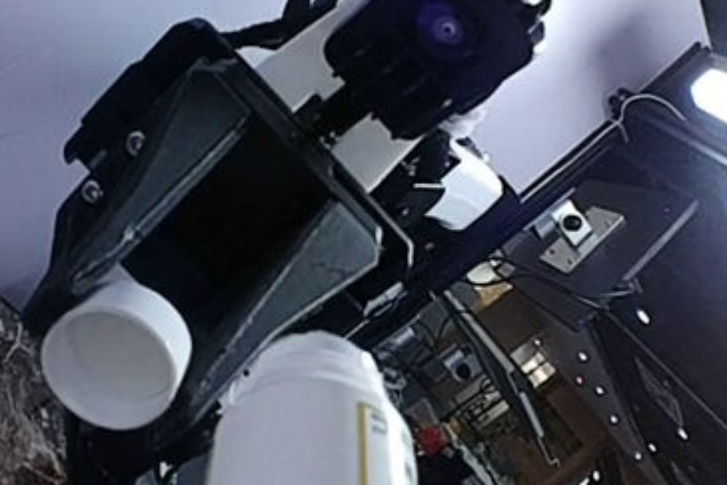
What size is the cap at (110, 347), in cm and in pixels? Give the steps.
True span ~ 2.7 cm
Edge pixels: (74, 307), (167, 409)
Apparent span = sqrt((167 - 74)**2 + (409 - 307)**2) = 138 px
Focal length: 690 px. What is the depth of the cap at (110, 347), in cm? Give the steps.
Distance = focal length * true span / apparent span = 690 * 2.7 / 138 = 13.5 cm
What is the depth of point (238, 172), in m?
0.189
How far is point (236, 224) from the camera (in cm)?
19.7
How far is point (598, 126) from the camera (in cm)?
87.5
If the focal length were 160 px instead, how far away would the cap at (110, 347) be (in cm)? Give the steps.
Distance = focal length * true span / apparent span = 160 * 2.7 / 138 = 3.1 cm
